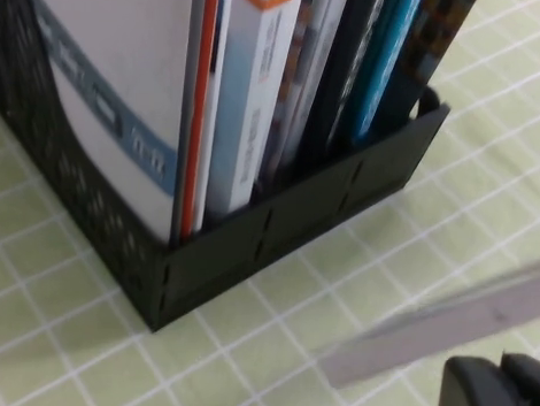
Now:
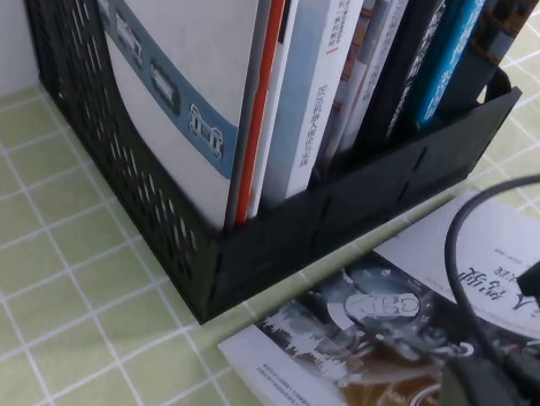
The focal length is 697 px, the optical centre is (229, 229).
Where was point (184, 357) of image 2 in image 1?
[137, 365]
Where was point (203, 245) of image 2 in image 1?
[151, 258]
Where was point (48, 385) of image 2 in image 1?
[3, 397]
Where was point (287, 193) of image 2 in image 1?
[230, 207]
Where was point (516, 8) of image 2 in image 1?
[441, 32]
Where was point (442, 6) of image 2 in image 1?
[369, 32]
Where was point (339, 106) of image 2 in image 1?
[278, 124]
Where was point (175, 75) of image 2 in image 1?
[116, 100]
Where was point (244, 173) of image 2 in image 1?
[185, 191]
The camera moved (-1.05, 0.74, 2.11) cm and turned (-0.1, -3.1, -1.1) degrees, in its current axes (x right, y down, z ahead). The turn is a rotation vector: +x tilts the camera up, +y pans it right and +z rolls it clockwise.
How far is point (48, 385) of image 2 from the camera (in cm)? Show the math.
Match in image 1: (3, 397)
Lens distortion: small
Corrected for the turn = (3, 397) rotated by (0.1, 3.1, 1.1) degrees = (41, 389)
Disparity in x = 41 - 48 = -7 px, too small to triangulate
Estimated depth ~ 45.9 cm
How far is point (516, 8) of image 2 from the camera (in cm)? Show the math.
Match in image 1: (441, 32)
Lens distortion: small
Corrected for the turn = (441, 32) rotated by (0.1, 3.1, 1.1) degrees = (487, 32)
Disparity in x = 487 - 516 = -29 px
Pixels from centre = 487 - 229 = 258 px
Depth = (focal length * move right - pixels from centre * move ahead) / disparity = (697 * (-1.05) - 258 * 2.11) / (-29) = (-731.85 - 544.38) / (-29) = -1276.23 / (-29) = 44.0 cm
